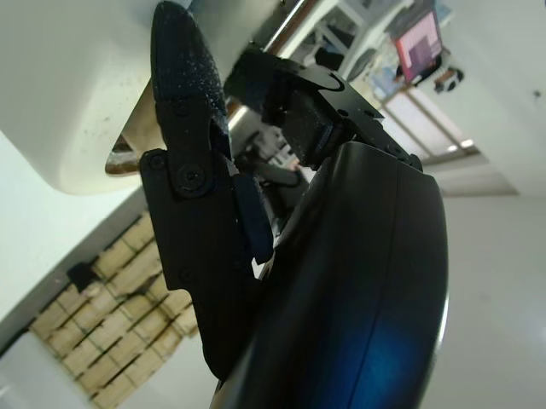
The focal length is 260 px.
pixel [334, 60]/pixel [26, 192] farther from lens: pixel [334, 60]
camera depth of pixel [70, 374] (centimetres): 277
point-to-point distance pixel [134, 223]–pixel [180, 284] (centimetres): 309
